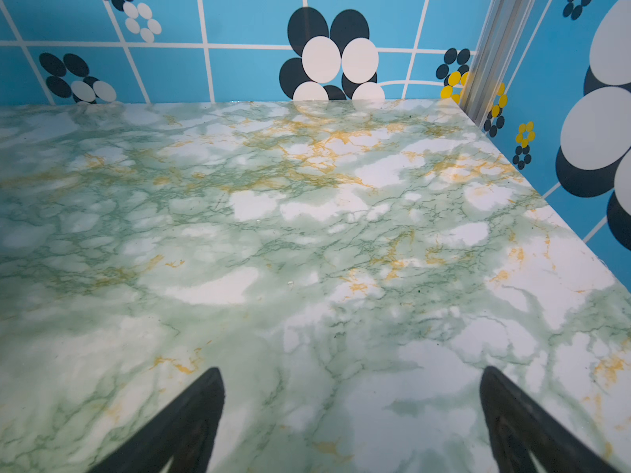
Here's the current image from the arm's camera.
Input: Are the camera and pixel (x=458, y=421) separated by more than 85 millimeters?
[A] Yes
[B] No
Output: A
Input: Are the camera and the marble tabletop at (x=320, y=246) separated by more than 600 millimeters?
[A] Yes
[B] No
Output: B
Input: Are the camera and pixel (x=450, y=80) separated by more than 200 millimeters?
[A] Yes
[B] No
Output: A
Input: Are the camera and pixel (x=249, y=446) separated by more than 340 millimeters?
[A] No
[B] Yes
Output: A
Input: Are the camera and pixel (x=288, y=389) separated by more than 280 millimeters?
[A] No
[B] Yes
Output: A
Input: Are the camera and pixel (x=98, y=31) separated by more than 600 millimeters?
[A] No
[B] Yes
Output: A
